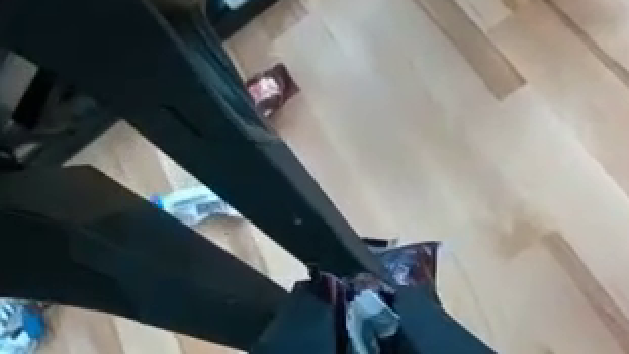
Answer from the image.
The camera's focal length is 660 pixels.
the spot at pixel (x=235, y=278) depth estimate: 5 inches
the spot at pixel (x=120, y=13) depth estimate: 4 inches
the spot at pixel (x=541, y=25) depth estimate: 18 inches
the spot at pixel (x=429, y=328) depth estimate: 3 inches
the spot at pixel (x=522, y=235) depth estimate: 16 inches
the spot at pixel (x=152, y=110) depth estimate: 4 inches
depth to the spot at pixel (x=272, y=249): 19 inches
